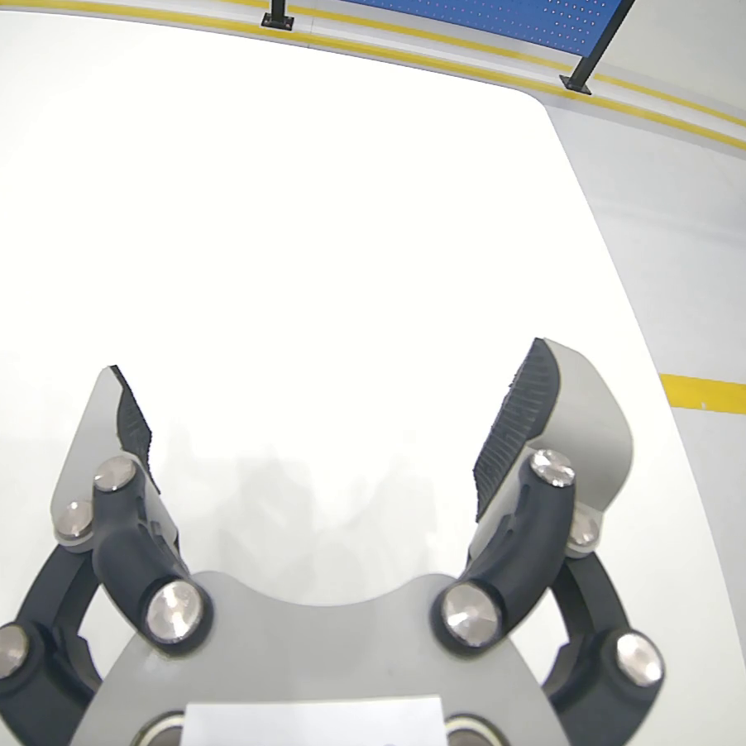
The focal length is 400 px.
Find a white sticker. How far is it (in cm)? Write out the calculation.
Location: (314, 727)
Endpoints: (182, 728), (445, 728)
Size in pixels = 445 − 182 = 263 px
Actual size ≈ 3.3 cm
Depth = focal length × actual size / size in pixels = 400 × 3.3 / 263 = 5.0 cm
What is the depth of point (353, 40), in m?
1.447
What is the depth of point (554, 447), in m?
0.077
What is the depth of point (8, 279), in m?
0.231
